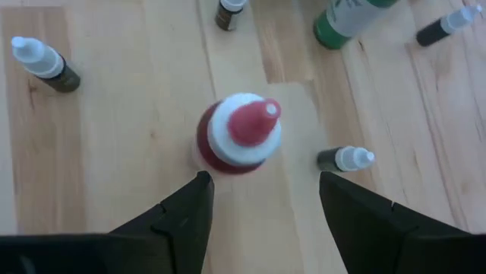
[request] Determine if the red-tipped bottle near 238,128 is positioned left of the end effector.
[1] Yes
[2] No
[reply] 1
[request] State the distance between the gripper fingertips and the green-capped bottle near 350,14.
[1] 14.9 centimetres
[2] 4.4 centimetres
[3] 8.1 centimetres
[4] 2.4 centimetres
[reply] 1
[request] What's the distance from the claw tips to the white cap near 355,159?
[1] 2.4 centimetres
[2] 8.4 centimetres
[3] 4.5 centimetres
[4] 1.3 centimetres
[reply] 2
[request] From the hand camera, give the red-tipped bottle near 238,128's vertical offset from the gripper centerline.
[1] up by 3.0 centimetres
[2] down by 3.0 centimetres
[reply] 1
